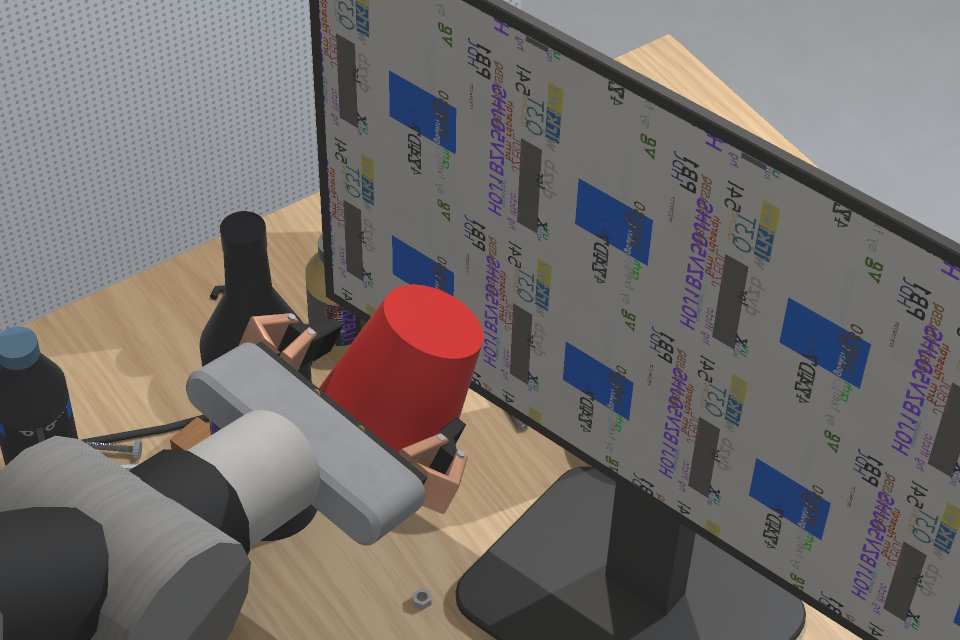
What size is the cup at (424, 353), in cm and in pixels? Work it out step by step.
Physical span ~ 9.4 cm
Opposite edges: (369, 429), (462, 303)
Span in pixels = sqrt((462 - 369)**2 + (429 - 303)**2) = 157 px
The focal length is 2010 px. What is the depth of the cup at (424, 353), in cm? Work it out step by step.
Depth = focal length * physical span / span in pixels = 2010 * 9.4 / 157 = 120.3 cm
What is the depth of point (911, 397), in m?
1.13
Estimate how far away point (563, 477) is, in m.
1.55
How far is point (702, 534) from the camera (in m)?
1.36
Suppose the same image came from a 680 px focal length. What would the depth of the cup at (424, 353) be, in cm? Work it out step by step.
Depth = focal length * physical span / span in pixels = 680 * 9.4 / 157 = 40.7 cm
